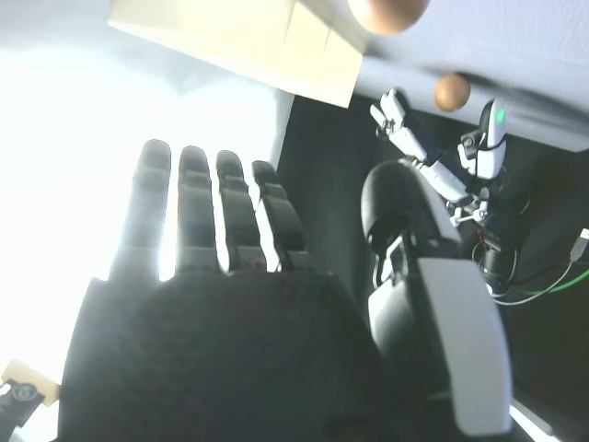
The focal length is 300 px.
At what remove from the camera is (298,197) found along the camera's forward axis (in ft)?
2.887
